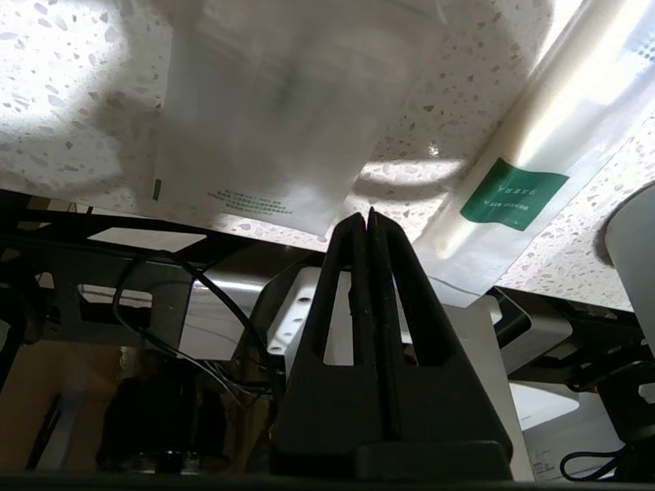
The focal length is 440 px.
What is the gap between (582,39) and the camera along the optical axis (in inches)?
4.78

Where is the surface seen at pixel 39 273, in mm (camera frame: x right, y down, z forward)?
(-209, 20, 321)

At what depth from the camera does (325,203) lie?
0.542ft

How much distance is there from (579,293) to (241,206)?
19.3 centimetres

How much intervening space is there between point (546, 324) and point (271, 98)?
385mm

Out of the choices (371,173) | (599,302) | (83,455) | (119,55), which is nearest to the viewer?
(119,55)

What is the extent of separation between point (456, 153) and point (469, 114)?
16 millimetres

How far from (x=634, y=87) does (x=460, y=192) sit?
6.1cm

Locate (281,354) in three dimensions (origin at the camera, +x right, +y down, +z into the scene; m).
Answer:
(-0.046, 0.109, 0.446)

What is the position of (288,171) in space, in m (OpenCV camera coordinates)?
(-0.013, -0.025, 0.152)

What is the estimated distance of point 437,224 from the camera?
18.0 cm

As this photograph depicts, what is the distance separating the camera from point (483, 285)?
0.651 ft

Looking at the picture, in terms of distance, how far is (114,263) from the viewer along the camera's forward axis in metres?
0.32

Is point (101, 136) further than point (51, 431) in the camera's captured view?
No

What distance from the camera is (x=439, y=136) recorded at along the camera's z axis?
15.2cm

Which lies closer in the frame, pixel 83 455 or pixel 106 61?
pixel 106 61

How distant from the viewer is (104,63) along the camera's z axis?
0.409 feet

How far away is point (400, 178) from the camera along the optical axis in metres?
0.17

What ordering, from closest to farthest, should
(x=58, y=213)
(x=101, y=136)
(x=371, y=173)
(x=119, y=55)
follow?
(x=119, y=55) < (x=101, y=136) < (x=371, y=173) < (x=58, y=213)

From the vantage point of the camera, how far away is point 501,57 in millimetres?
130

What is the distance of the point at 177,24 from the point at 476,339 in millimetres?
337

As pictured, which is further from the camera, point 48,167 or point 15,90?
point 48,167

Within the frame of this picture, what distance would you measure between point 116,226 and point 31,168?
0.17 m
